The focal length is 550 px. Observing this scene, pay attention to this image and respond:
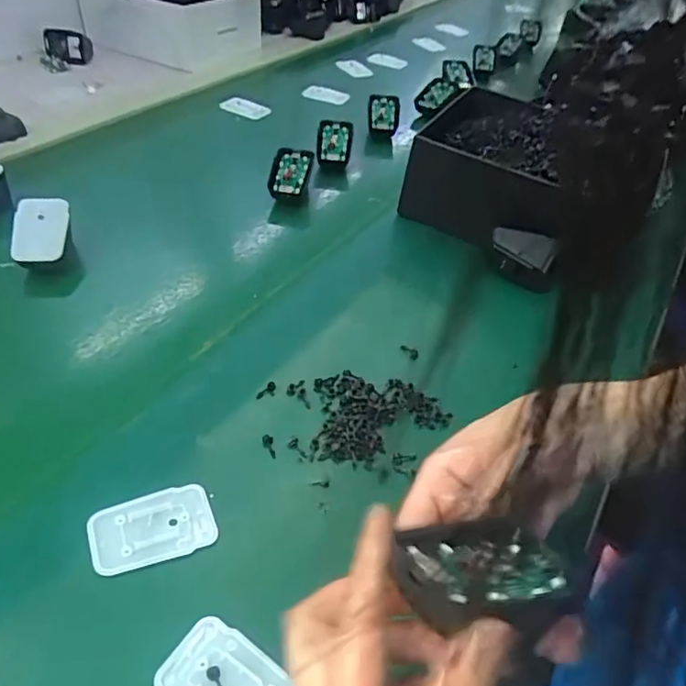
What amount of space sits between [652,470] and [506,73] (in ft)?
3.22

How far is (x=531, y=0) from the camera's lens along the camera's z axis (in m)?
1.57

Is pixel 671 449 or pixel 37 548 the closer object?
pixel 671 449

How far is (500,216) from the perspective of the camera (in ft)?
1.97

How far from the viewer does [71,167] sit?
730 millimetres

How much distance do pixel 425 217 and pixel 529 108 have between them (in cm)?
18.9

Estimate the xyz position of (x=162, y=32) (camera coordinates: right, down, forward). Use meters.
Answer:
(-0.284, -0.481, 0.901)

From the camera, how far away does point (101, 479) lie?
112.9cm

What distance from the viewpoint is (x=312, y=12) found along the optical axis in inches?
43.33

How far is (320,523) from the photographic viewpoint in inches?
13.34

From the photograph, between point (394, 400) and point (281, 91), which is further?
point (281, 91)

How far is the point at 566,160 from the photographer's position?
0.58 meters

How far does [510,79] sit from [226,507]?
101.8 centimetres

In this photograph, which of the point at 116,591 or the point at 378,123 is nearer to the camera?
the point at 116,591

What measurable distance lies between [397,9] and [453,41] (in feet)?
0.58

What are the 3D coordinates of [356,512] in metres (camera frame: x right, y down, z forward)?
(0.008, 0.110, 0.347)

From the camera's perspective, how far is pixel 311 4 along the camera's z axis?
1.11 meters

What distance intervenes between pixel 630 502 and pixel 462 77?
2.757 feet

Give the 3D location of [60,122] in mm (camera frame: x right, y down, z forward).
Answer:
(-359, -276, 715)

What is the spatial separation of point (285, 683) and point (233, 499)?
113 millimetres

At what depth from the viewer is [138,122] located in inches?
29.21

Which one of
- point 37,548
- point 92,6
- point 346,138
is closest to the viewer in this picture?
point 346,138

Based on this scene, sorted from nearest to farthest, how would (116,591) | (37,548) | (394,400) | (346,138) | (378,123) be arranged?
(116,591), (394,400), (346,138), (378,123), (37,548)
